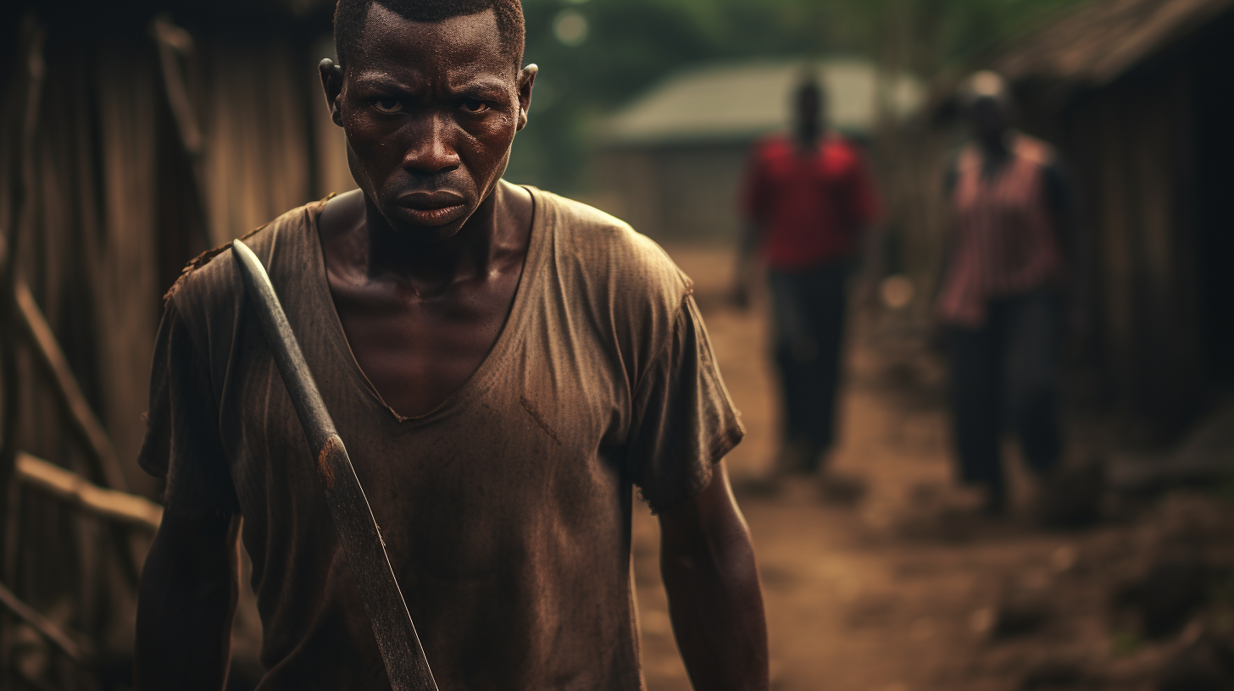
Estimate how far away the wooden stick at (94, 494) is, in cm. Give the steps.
Edge pixels: (15, 466), (160, 522)
True size ≈ 42.1 cm
Apparent size = sqrt((160 - 15)^2 + (522 - 466)^2) = 155 px
Focal length ≈ 1210 px
Depth = focal length * true size / apparent size = 1210 * 42.1 / 155 = 328.7 cm
